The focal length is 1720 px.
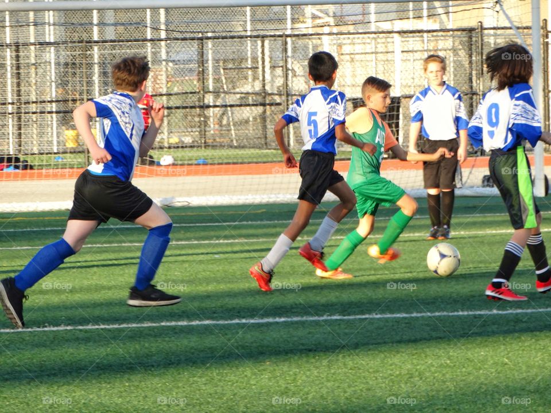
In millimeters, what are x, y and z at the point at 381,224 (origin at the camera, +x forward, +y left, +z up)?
(21359, -1322, -225)

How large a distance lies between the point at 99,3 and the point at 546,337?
12725 millimetres

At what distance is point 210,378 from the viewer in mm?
8492

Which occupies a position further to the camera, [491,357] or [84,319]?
[84,319]

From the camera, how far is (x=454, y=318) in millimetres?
10773

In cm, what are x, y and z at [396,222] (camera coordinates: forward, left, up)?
(1392, -98, -13)

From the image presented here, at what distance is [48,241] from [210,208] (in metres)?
7.39

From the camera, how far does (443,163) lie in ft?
59.8

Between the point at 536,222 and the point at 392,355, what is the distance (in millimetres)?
2894

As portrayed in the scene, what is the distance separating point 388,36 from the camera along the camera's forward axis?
42094 millimetres

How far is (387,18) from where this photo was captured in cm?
4497

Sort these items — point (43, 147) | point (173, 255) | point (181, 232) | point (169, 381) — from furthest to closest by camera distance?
point (43, 147)
point (181, 232)
point (173, 255)
point (169, 381)

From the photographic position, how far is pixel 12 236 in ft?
67.5

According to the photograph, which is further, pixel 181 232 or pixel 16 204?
pixel 16 204

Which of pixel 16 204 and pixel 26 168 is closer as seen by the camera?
pixel 16 204

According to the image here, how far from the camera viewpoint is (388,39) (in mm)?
42875

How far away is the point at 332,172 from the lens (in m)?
13.4

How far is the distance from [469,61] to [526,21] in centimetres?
166

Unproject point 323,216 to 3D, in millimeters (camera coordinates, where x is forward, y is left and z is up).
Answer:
(23031, -649, -135)

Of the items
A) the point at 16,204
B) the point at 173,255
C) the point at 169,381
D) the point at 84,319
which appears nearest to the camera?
the point at 169,381

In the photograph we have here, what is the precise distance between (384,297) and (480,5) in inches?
867

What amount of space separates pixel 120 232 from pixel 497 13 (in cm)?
797

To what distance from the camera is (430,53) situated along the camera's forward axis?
40.5 m
